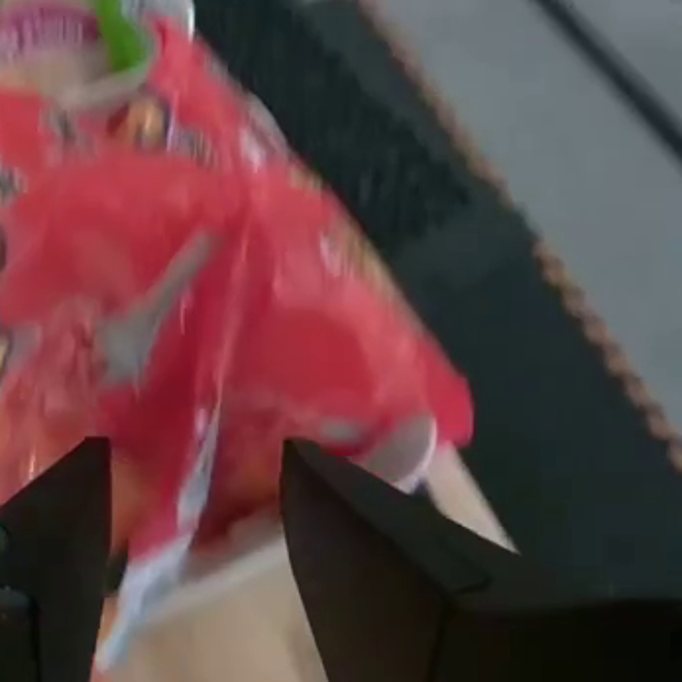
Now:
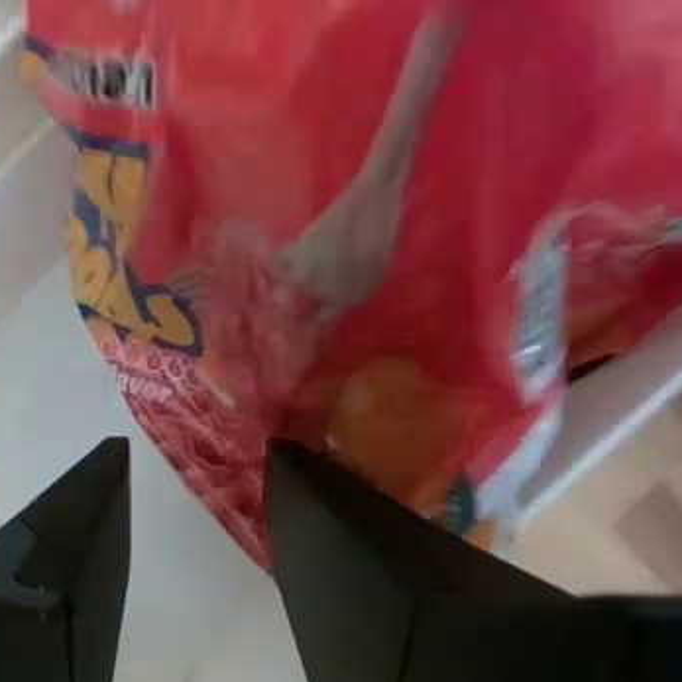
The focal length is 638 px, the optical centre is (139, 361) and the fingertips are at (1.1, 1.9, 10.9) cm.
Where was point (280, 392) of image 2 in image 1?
[32, 446]
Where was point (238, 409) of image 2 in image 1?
out of view
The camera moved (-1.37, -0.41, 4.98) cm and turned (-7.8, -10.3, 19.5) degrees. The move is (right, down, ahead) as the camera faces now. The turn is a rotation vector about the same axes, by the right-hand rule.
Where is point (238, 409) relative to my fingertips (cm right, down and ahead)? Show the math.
In image 1: out of view, so can't triangulate
Estimated depth ≈ 10.9 cm
Right of the camera = (x − centre x) × depth / focal length = (238 − 139) × 10.9 / 638 = 1.7 cm
Down from the camera = (y − centre y) × depth / focal length = (409 − 361) × 10.9 / 638 = 0.8 cm
From the fingertips = (right, down, depth) − fingertips = (1.7, 0.8, 10.9) − (1.1, 1.9, 10.9) = (0.6, -1.1, 0.0) cm
Is that point where the fingertips would close? yes
